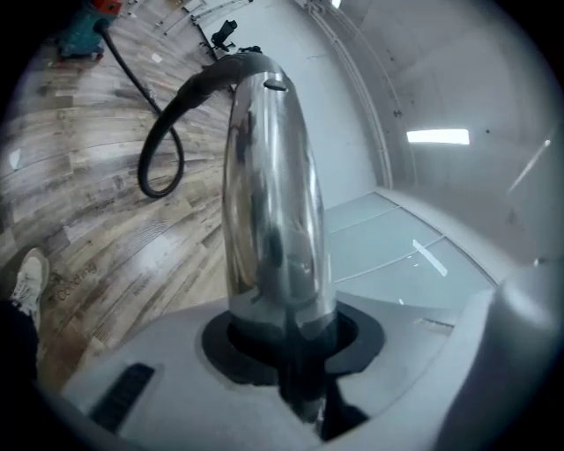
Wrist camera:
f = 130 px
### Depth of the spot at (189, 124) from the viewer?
around 94.2 centimeters

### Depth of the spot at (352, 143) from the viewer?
around 281.4 centimeters

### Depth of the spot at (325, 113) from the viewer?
around 253.6 centimeters

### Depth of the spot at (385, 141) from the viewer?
around 228.8 centimeters

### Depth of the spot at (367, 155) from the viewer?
around 291.9 centimeters

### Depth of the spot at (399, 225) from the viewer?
around 182.4 centimeters

